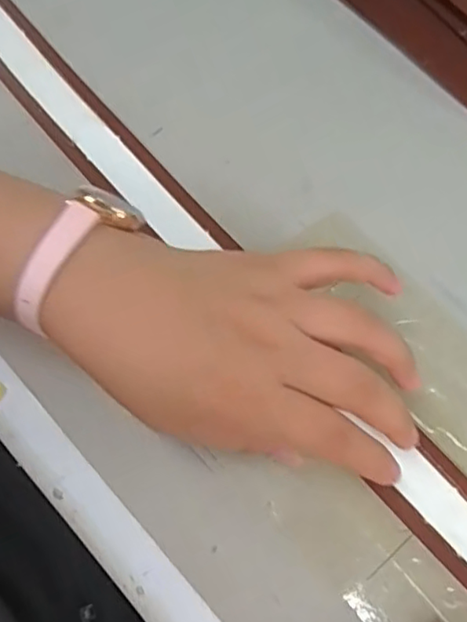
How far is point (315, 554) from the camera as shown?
270mm

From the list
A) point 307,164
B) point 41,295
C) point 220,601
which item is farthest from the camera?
point 307,164

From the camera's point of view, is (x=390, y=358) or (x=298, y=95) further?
(x=298, y=95)

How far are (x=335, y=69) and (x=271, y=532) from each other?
25.9 cm

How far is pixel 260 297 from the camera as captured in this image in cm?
24.4

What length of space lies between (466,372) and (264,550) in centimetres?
13.0

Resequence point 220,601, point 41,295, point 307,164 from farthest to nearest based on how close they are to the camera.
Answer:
point 307,164 > point 220,601 > point 41,295

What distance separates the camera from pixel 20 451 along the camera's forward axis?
0.301 metres

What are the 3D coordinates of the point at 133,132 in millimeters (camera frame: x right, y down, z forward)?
(-55, -101, 363)

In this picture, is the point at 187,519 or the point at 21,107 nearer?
the point at 187,519

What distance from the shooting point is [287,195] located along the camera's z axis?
34.1cm

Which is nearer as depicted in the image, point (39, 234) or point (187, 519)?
point (39, 234)

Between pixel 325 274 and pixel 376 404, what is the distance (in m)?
0.058

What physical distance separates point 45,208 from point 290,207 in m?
0.137

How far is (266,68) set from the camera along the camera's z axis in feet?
1.210

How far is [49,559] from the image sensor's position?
12.94 inches

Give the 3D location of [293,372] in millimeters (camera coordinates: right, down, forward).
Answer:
(23, 24, 234)

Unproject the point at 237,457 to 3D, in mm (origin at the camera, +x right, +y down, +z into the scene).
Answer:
(3, 69, 288)

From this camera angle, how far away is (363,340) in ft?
0.809

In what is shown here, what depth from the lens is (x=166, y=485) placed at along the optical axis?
0.287 m

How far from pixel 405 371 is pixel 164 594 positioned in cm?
14.4

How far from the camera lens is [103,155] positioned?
0.358m

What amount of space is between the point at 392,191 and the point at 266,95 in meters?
0.095
